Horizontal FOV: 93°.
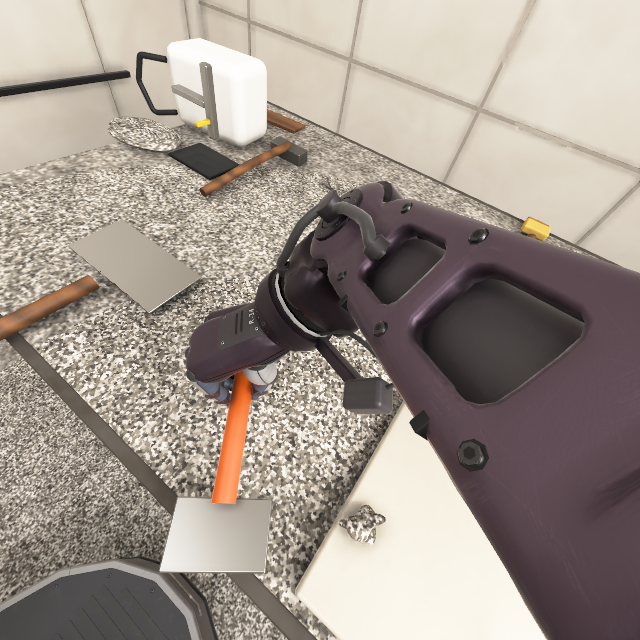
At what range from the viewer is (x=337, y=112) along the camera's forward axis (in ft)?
4.867

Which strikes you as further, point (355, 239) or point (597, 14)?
point (597, 14)

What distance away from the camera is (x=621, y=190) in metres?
1.062

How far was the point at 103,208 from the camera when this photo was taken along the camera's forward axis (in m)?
0.528

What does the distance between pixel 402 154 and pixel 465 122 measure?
0.948ft

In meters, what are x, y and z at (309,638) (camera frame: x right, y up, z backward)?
(-0.009, -0.264, -0.249)

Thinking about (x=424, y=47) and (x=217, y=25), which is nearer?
(x=424, y=47)

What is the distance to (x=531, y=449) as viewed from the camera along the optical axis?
5.2cm

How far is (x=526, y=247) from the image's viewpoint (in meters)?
0.076

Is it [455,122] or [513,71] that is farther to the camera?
[455,122]

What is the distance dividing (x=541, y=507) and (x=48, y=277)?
0.570 m

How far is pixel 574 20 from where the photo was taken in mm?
905

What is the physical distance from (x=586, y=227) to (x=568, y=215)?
0.265 feet

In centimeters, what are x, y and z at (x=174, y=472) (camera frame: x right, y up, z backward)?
(-14.8, -15.5, -30.6)

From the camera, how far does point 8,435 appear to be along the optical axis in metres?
0.969

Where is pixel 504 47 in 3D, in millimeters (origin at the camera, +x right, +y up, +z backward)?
(627, 926, -1022)

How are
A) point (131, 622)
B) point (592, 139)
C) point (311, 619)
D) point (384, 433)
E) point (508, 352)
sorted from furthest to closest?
point (592, 139)
point (131, 622)
point (384, 433)
point (311, 619)
point (508, 352)

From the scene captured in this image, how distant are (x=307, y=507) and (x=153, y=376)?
0.757ft

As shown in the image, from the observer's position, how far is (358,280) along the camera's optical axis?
126 mm

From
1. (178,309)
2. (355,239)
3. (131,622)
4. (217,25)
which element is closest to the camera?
(355,239)

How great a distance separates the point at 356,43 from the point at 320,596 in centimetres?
173.0

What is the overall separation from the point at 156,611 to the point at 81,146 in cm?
189.9

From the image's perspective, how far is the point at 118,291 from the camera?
1.404ft
